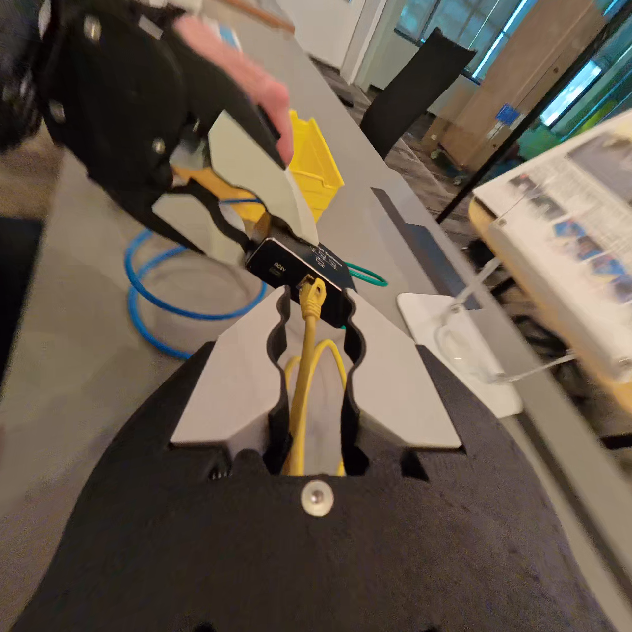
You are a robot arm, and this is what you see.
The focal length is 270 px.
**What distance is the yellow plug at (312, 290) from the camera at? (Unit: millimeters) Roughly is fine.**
159

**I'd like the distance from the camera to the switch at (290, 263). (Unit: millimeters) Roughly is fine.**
162

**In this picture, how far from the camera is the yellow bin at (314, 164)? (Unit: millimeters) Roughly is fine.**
474

